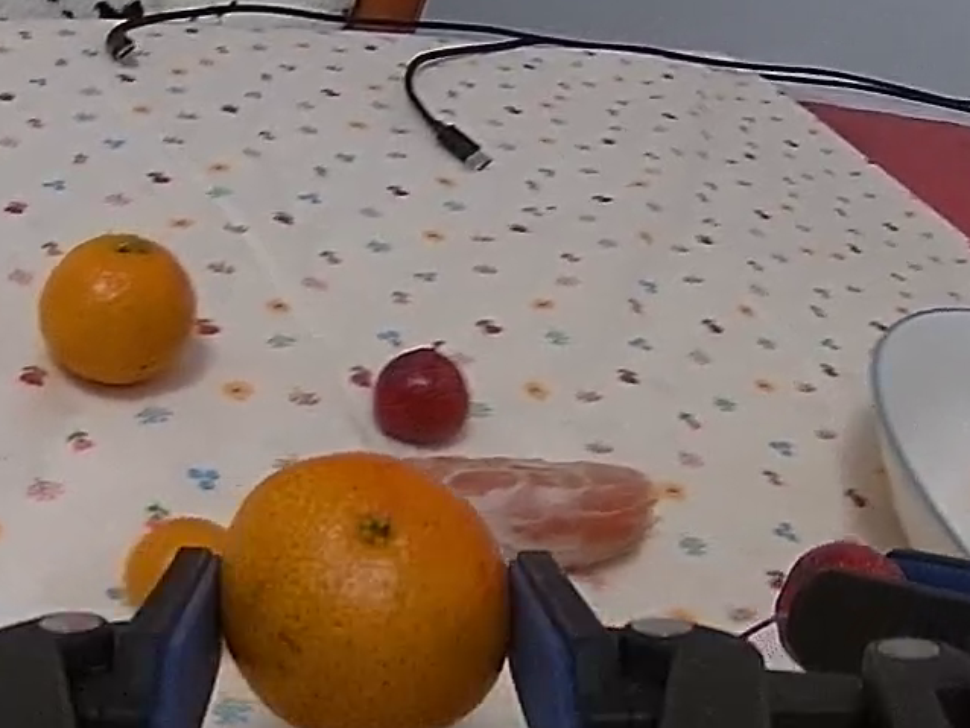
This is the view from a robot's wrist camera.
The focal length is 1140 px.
**Question:** Assuming the lens faces south, is the small orange at pixel 116,312 west or east of the big orange at pixel 361,579?
a: west
b: east
**Answer:** b: east

**Question:** If a horizontal line sweeps down the photo from its top edge, which would it touch first, the big orange at pixel 361,579 or the red fruit at pixel 420,394?
a: the red fruit
b: the big orange
**Answer:** a: the red fruit

**Question:** Moving the small orange at pixel 116,312 and the big orange at pixel 361,579 only sideways so that one eclipses the other as seen from the camera, which does the eclipsing, the big orange at pixel 361,579 or the small orange at pixel 116,312?
a: the small orange
b: the big orange
**Answer:** b: the big orange

**Question:** If they were matching objects, which would take up fewer pixels in this wrist-camera shot, the red fruit at pixel 420,394 or the big orange at pixel 361,579?
a: the red fruit
b: the big orange
**Answer:** a: the red fruit

